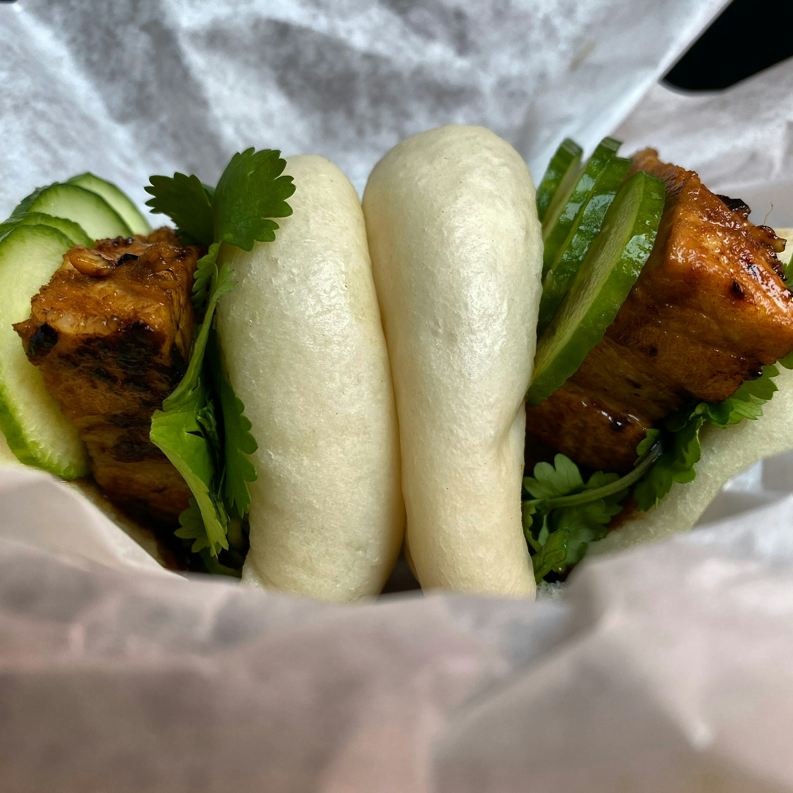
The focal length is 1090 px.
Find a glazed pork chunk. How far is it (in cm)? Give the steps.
Location: (119, 357)
Edges: (109, 240), (133, 509)
Size in pixels = √((133 − 109)² + (509 − 240)²) = 270 px
Real size ≈ 4.8 cm
Depth = focal length × real size / size in pixels = 1090 × 4.8 / 270 = 19.4 cm
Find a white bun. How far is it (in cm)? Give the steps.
Location: (458, 345)
Edges: (449, 126), (471, 589)
Size in pixels = √((471 − 449)² + (589 − 126)²) = 464 px
Real size ≈ 8.5 cm
Depth = focal length × real size / size in pixels = 1090 × 8.5 / 464 = 20.0 cm
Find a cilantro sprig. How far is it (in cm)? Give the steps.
Location: (206, 386)
Edges: (206, 567), (235, 154)
Size in pixels = √((235 − 206)² + (567 − 154)²) = 414 px
Real size ≈ 7.6 cm
Depth = focal length × real size / size in pixels = 1090 × 7.6 / 414 = 20.0 cm
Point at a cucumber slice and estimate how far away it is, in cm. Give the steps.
Location: (599, 284)
Edges: (535, 403), (656, 179)
Size in pixels = √((656 − 535)² + (403 − 179)²) = 255 px
Real size ≈ 4.7 cm
Depth = focal length × real size / size in pixels = 1090 × 4.7 / 255 = 20.1 cm
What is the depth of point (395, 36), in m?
0.294
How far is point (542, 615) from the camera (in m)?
0.164
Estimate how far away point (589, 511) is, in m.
0.225
